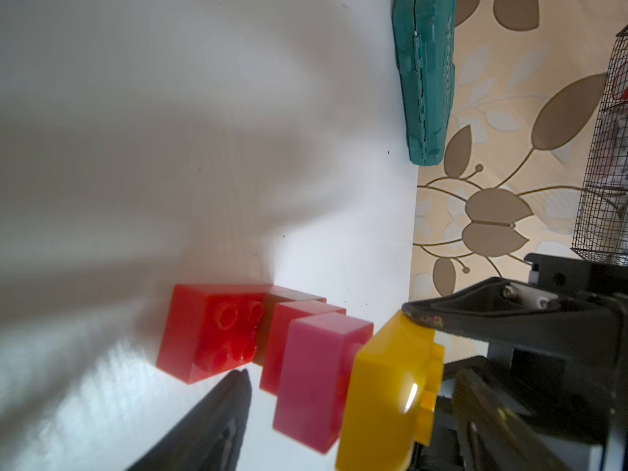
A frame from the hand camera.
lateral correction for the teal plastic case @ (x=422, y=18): Right
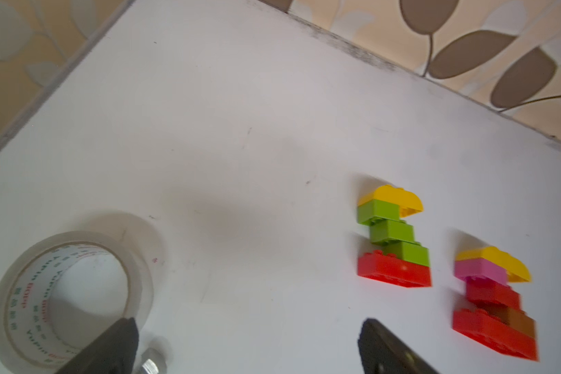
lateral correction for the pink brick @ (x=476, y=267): Right
